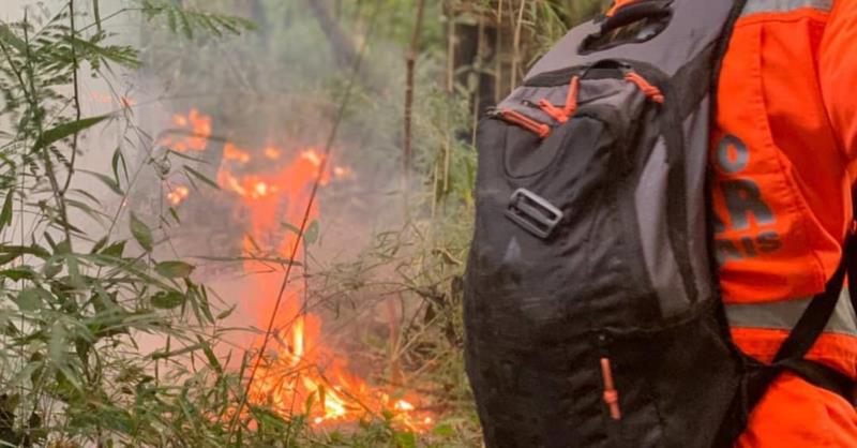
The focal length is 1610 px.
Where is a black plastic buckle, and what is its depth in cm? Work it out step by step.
Location: (534, 213)
Edge pixels: (511, 198), (555, 227)
Apparent size = sqrt((555 - 511)^2 + (227 - 198)^2) = 53 px
Real size: about 5.2 cm
Distance = focal length * real size / apparent size = 1610 * 5.2 / 53 = 158.0 cm
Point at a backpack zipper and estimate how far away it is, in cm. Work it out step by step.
Location: (609, 381)
Edge pixels: (600, 334), (615, 419)
Apparent size = sqrt((615 - 600)^2 + (419 - 334)^2) = 86 px
Real size: about 8.5 cm
Distance = focal length * real size / apparent size = 1610 * 8.5 / 86 = 159.1 cm
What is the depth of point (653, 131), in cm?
159.7
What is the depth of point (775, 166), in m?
1.583
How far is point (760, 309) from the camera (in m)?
1.637
